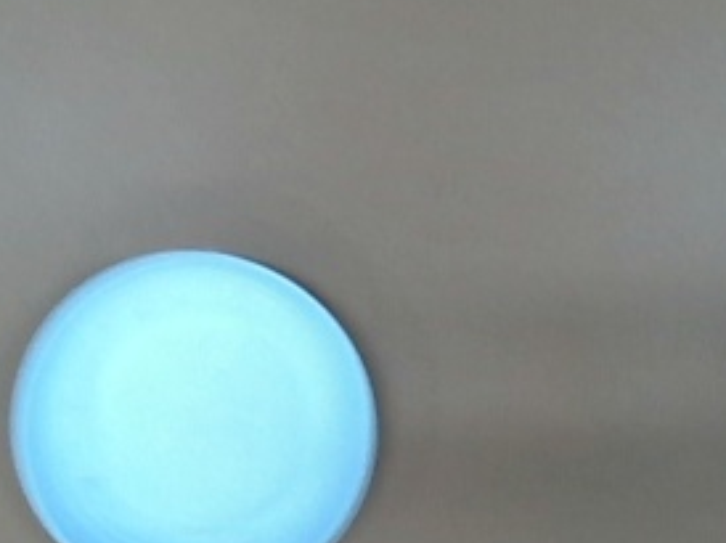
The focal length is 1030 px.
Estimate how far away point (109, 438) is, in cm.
58.4
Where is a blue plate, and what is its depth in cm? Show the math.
Location: (194, 401)
Edge pixels: (11, 426), (374, 426)
Size in pixels = 374 − 11 = 363 px
Actual size ≈ 20.2 cm
Depth = focal length × actual size / size in pixels = 1030 × 20.2 / 363 = 57.3 cm
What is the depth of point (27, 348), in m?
0.572
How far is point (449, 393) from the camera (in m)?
0.604
